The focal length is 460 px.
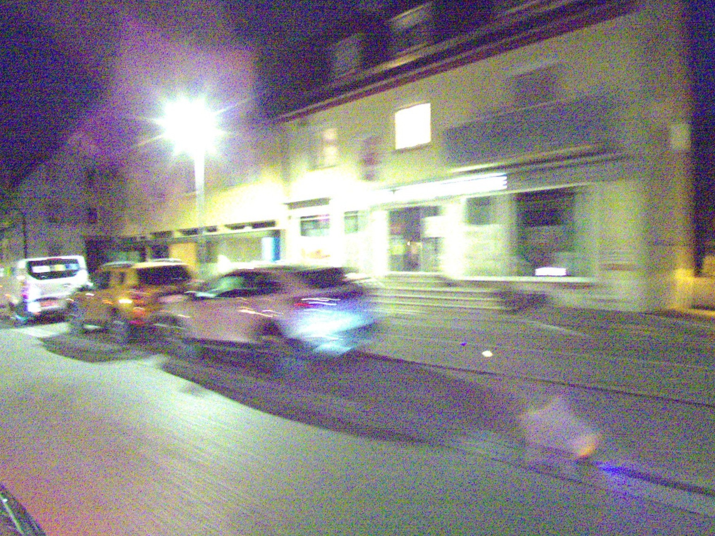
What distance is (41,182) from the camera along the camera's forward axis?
34.4 meters

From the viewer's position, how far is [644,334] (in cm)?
762

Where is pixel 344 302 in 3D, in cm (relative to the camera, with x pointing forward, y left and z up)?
(626, 17, -46)

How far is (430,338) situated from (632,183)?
20.5ft

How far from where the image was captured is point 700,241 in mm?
21069

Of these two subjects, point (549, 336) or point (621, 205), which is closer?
point (549, 336)

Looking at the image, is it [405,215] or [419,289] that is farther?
[405,215]

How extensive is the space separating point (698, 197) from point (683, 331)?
1443 cm

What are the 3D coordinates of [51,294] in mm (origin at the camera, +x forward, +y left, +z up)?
(13836, 8985, -757)

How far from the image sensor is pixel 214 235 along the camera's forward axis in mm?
20988

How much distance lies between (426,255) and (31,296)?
11497 mm

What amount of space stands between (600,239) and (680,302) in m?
7.16

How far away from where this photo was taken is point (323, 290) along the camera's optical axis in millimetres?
6067

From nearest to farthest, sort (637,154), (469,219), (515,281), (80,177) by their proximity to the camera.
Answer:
(637,154) < (515,281) < (469,219) < (80,177)

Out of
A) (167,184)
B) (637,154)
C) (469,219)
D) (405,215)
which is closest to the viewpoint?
(637,154)

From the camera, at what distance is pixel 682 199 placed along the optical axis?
16042 mm

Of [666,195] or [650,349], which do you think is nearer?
[650,349]

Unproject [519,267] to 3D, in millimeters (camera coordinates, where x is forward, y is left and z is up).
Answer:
(12421, -4383, 12)

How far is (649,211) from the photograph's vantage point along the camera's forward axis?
11399 millimetres

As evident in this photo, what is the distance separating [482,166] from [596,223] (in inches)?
125

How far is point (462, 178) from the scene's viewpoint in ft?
42.5

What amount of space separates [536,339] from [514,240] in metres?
5.28

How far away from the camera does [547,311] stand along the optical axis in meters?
10.6
